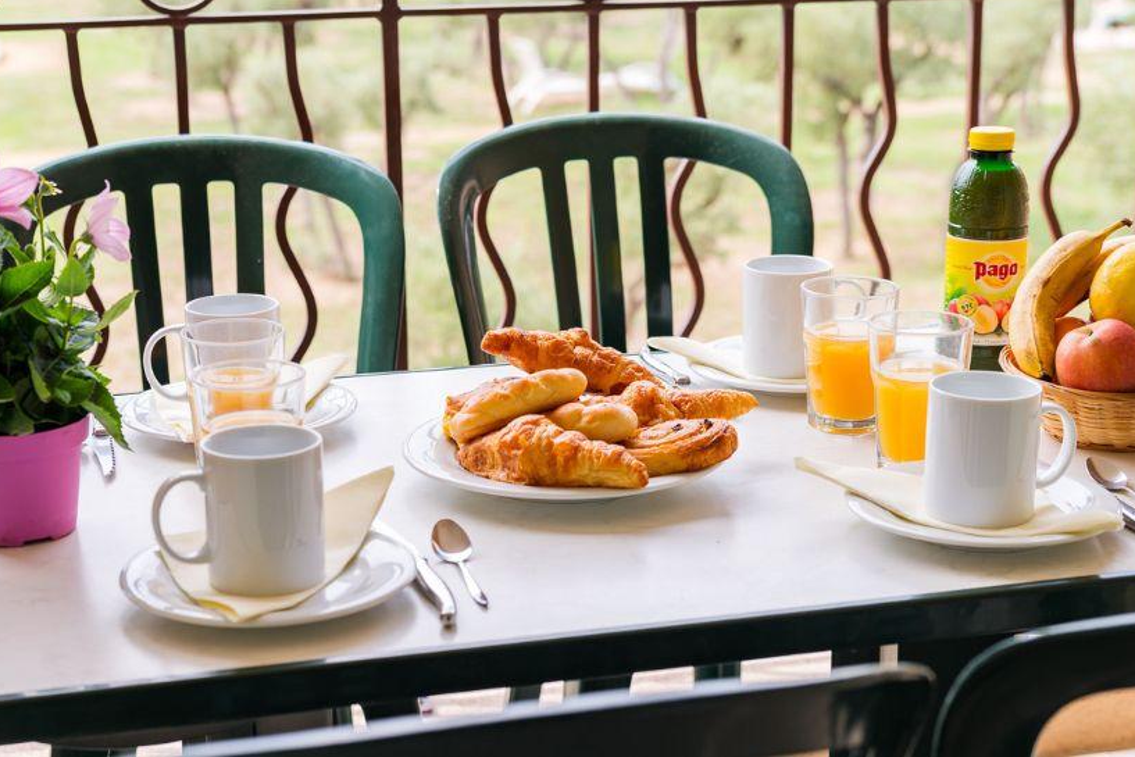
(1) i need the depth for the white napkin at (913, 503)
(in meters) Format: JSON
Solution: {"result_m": 1.44}
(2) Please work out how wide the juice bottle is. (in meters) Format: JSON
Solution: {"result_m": 0.06}
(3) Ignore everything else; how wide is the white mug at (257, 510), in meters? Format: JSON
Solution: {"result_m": 0.10}
